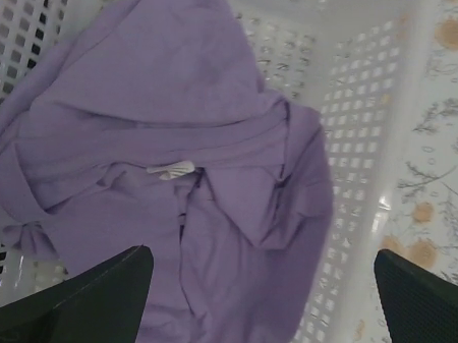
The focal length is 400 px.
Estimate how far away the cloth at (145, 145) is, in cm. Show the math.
True size ≈ 22.7 cm
Endpoints: (35, 67), (316, 268)
Size in pixels = √((316 − 35)² + (268 − 67)²) = 345 px
Distance from the camera = focal length × true size ÷ size in pixels = 400 × 22.7 ÷ 345 = 26.3 cm
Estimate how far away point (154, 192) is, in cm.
26.9
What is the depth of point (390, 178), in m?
0.24
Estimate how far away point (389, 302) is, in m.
0.13
